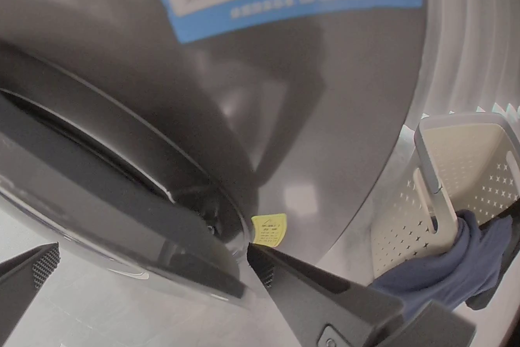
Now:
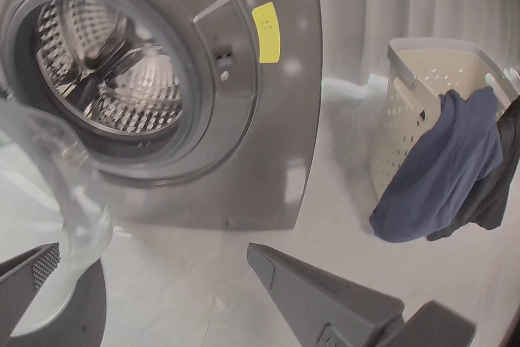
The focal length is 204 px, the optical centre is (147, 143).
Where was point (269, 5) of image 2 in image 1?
[280, 215]
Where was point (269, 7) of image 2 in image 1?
[279, 217]
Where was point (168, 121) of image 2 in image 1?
hidden
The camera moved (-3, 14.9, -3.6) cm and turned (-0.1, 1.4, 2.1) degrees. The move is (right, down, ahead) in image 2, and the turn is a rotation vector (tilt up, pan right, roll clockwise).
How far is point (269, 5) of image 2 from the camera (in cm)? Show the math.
In image 1: (280, 215)
Lens distortion: too large to triangulate
Depth ≈ 13.1 cm
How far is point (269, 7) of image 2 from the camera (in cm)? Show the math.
In image 1: (279, 217)
Lens distortion: too large to triangulate
Depth ≈ 13.2 cm
